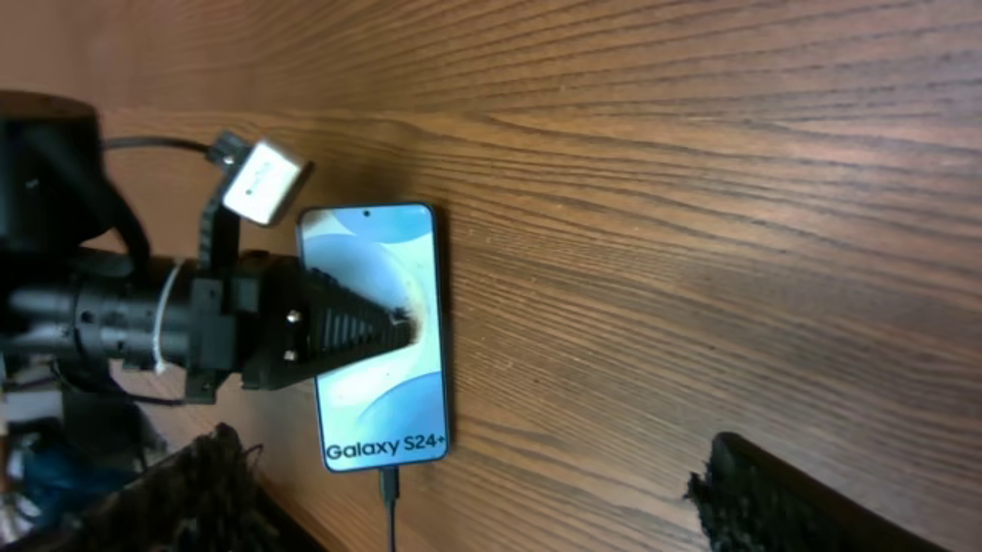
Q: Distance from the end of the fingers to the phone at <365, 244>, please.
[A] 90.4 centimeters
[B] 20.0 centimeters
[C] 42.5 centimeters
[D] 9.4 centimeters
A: [B] 20.0 centimeters
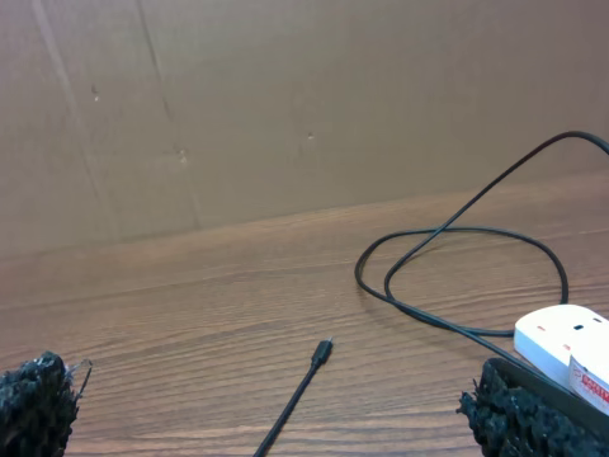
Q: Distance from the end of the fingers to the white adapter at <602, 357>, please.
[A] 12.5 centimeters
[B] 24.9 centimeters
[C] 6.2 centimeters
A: [B] 24.9 centimeters
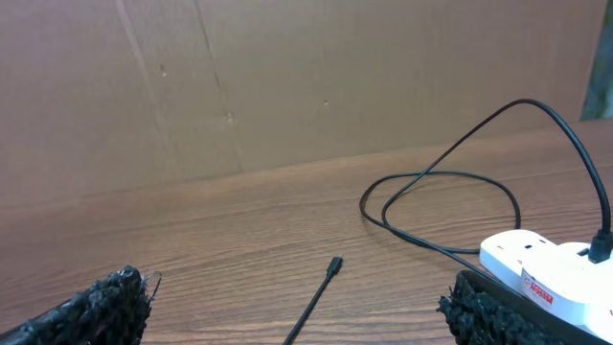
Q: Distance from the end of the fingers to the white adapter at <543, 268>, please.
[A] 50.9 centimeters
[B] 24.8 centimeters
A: [B] 24.8 centimeters
